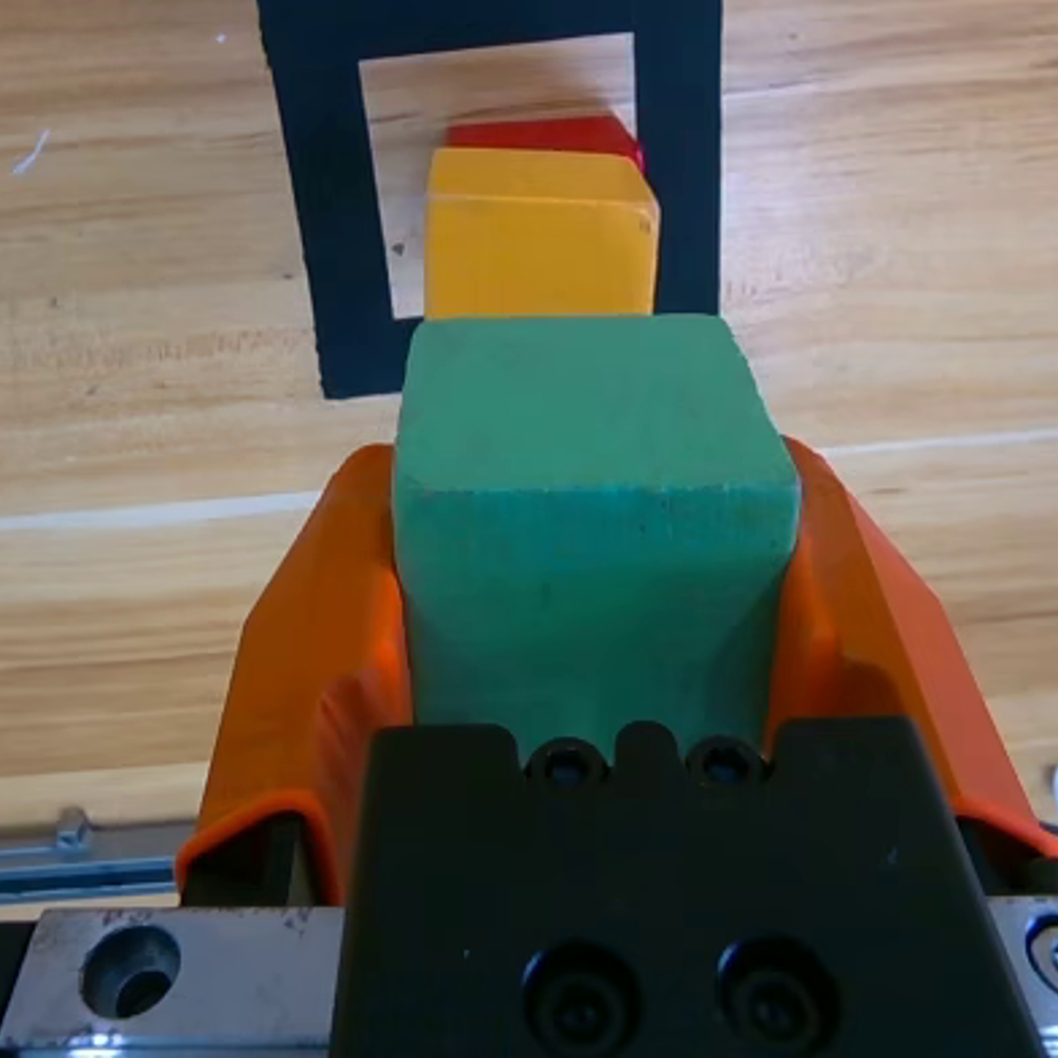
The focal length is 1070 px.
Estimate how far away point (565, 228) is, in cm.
17.4
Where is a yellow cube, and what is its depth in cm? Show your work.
Location: (538, 233)
Edge pixels: (427, 233), (657, 233)
Size in the image = 657 - 427 = 230 px
Physical size ~ 3.8 cm
Distance from the camera = focal length * physical size / size in the image = 1070 * 3.8 / 230 = 17.7 cm
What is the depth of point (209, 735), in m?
0.322
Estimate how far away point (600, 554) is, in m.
0.111
